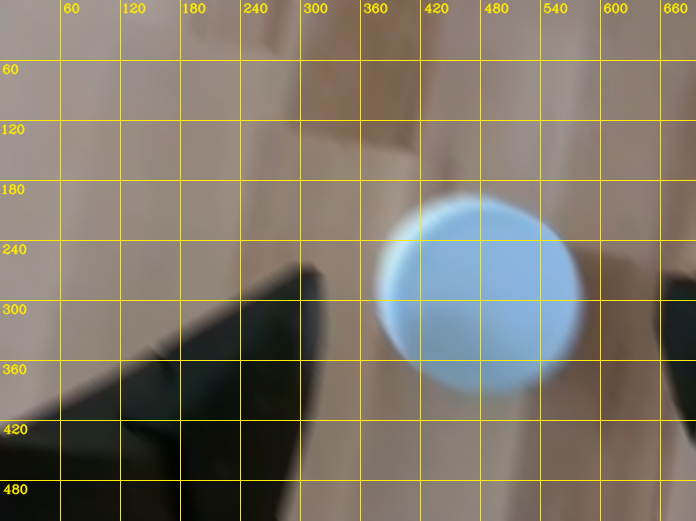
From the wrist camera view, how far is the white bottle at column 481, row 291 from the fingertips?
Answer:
0.5 inches
